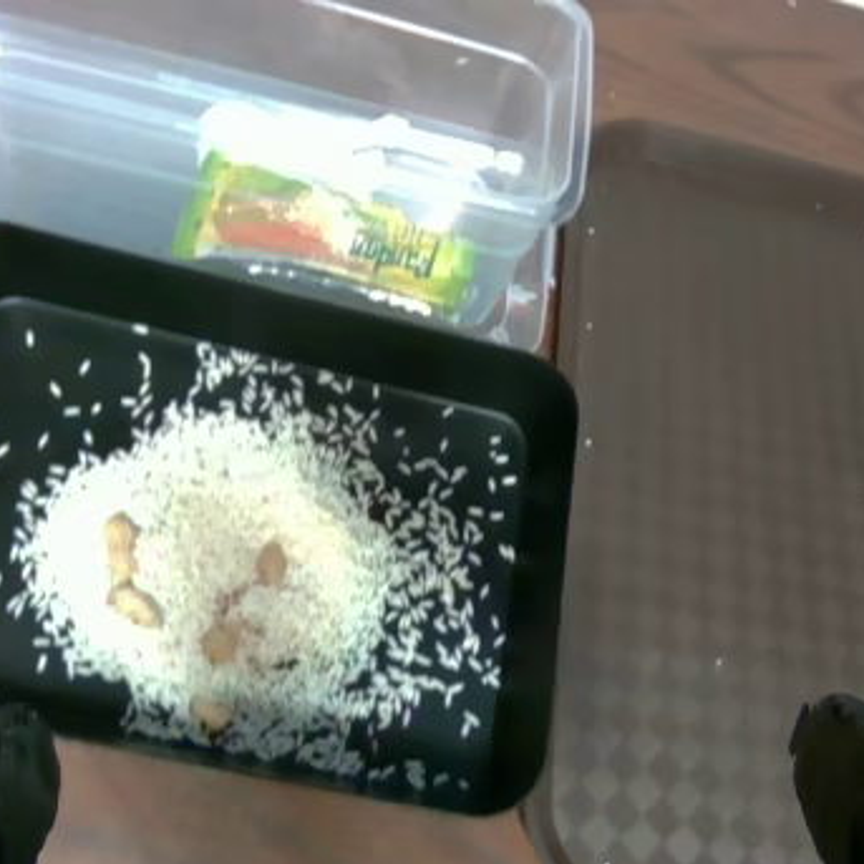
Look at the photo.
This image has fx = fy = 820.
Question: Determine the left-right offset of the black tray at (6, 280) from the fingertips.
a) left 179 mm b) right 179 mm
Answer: a

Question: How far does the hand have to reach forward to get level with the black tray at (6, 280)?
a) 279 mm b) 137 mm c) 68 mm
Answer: a

